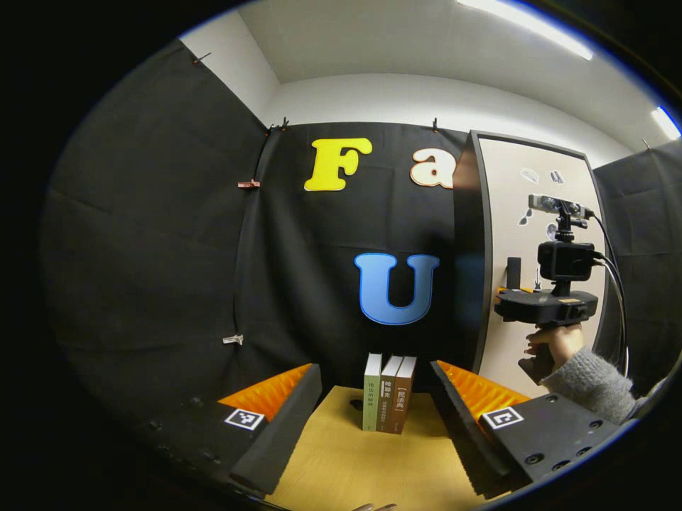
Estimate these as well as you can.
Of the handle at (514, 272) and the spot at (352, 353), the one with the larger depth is the spot at (352, 353).
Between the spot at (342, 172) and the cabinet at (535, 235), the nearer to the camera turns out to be the cabinet at (535, 235).
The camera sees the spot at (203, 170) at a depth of 23.4 inches.
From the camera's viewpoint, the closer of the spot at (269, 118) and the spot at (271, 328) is the spot at (271, 328).
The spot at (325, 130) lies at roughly 37.5 inches from the camera.
